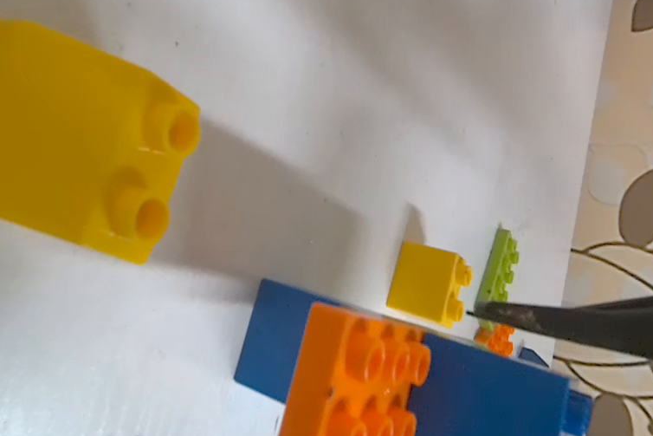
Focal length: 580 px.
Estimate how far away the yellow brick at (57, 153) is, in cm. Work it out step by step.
Physical size ≈ 3.1 cm
Opposite edges: (30, 227), (96, 48)
Apparent size = √((96 - 30)² + (227 - 48)²) = 191 px
Depth = focal length × physical size / apparent size = 580 × 3.1 / 191 = 9.4 cm
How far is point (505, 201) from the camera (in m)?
0.441
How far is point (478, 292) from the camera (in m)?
0.409
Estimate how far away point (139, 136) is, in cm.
10.5
